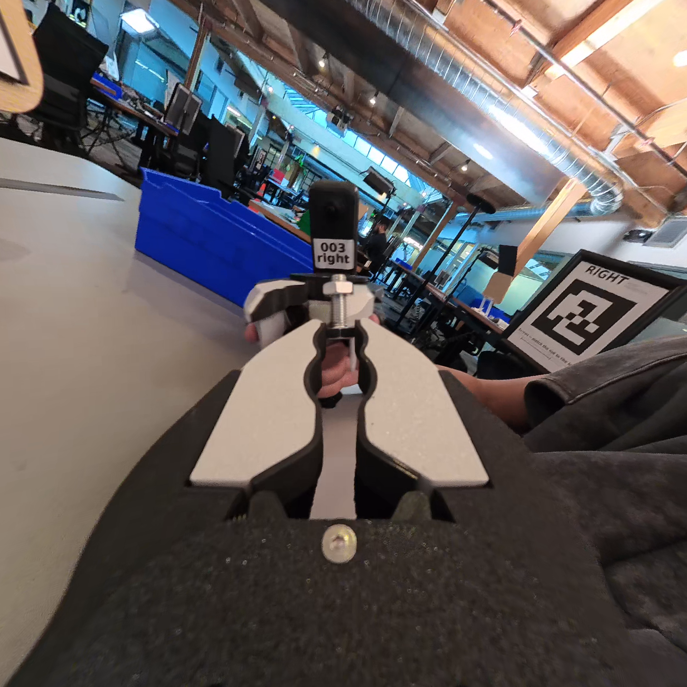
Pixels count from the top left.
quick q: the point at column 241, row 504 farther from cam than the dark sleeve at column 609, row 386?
No
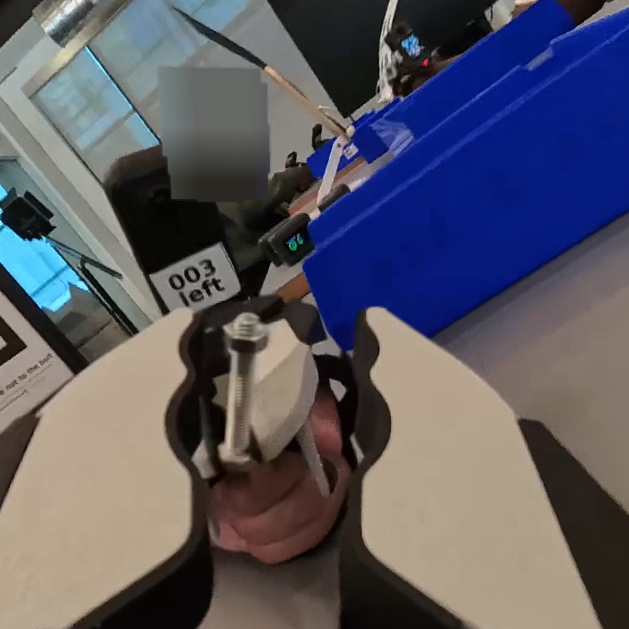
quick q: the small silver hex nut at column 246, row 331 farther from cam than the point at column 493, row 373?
No
